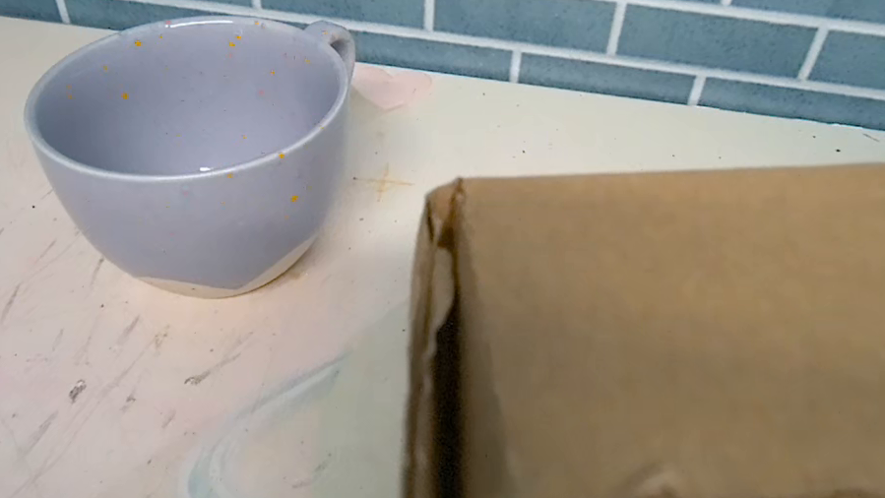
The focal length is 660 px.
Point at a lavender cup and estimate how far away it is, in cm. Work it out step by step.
Pixel: (184, 124)
Edge pixels: (178, 292), (193, 18)
Size in pixels = sqrt((193 - 178)**2 + (292 - 18)**2) = 274 px
True size ~ 12.3 cm
Distance from the camera = focal length * true size / size in pixels = 660 * 12.3 / 274 = 29.6 cm
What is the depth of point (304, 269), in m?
0.304
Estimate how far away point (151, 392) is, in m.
0.252
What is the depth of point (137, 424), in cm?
24.2
